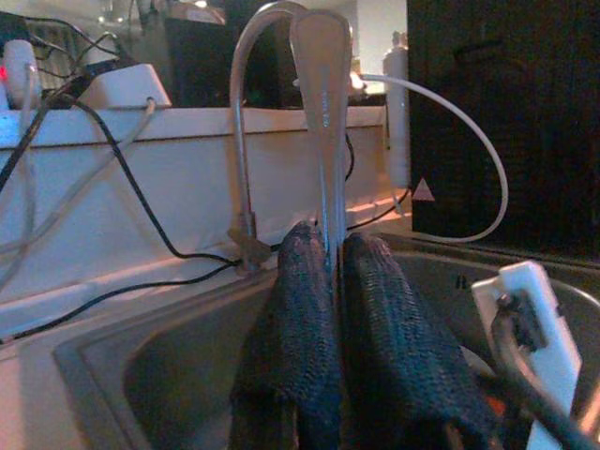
[request] From where this photo was taken, how far away is point column 153, row 310? Tell me briefly.
[reply] The depth at point column 153, row 310 is 45.6 centimetres.
[request] What's the range from the camera to point column 60, row 108? Use a full sentence.
[reply] In this image, the depth of point column 60, row 108 is roughly 42.3 centimetres.
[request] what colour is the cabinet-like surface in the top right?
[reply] it's black or very dark.
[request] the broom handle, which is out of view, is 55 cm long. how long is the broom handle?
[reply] 55 cm
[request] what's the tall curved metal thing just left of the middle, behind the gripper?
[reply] a faucet
[request] checking depth order, point column 238, row 286 or point column 159, row 322 nearer the camera? Use a full sentence.
[reply] Between point column 238, row 286 and point column 159, row 322, the lens is nearest to point column 159, row 322.
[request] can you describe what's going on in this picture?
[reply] a gripper with two dark, textured fingers is holding a metal utensil upright over a sink. there's a curved faucet behind it, and several cables run along the counter and ledge on the left. a white object with a cable sits in front on the right.
[request] Camera-to-metal utensil seen at column 322, row 113 range? Use a full sentence.
[reply] From the lens, the metal utensil seen at column 322, row 113 is about 10.5 centimetres away.
